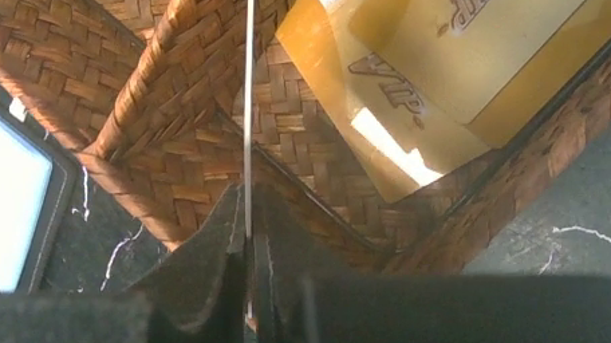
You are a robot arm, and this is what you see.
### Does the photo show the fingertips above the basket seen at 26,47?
No.

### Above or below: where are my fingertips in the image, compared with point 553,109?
Below.

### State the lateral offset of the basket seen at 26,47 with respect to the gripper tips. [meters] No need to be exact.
0.08 m left.

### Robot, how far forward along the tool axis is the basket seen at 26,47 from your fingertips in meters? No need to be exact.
0.06 m.

